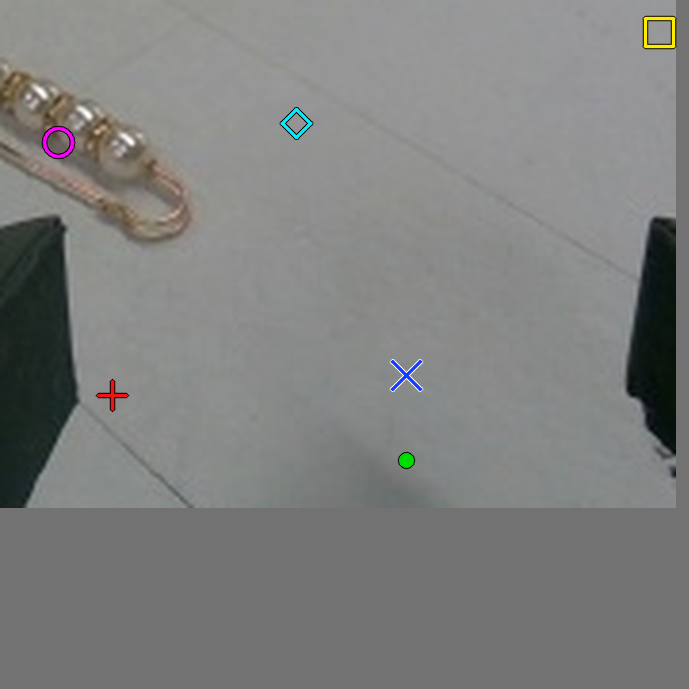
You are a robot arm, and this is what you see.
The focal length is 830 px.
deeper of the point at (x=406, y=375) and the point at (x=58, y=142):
point at (x=58, y=142)
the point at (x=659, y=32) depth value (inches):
9.0
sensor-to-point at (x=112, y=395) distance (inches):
5.8
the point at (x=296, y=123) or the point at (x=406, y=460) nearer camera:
point at (x=406, y=460)
